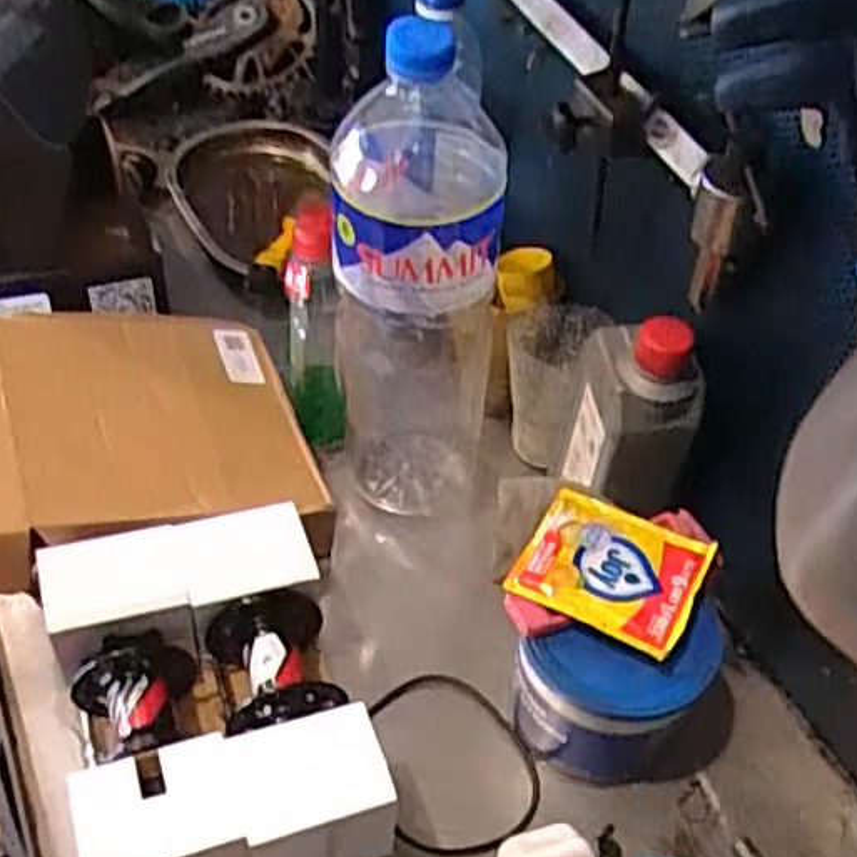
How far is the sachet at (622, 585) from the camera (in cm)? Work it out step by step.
Edge pixels: (521, 549), (692, 616)
Physical size ≈ 9.8 cm
Size in the image = √((692 - 521)² + (616 - 549)²) = 184 px
Focal length ≈ 980 px
Depth = focal length × physical size / size in the image = 980 × 9.8 / 184 = 52.2 cm
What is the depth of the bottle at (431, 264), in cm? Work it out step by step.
Edge pixels: (419, 13), (419, 517)
Physical size ≈ 29.2 cm
Size in the image = 517 - 13 = 504 px
Depth = focal length × physical size / size in the image = 980 × 29.2 / 504 = 56.8 cm
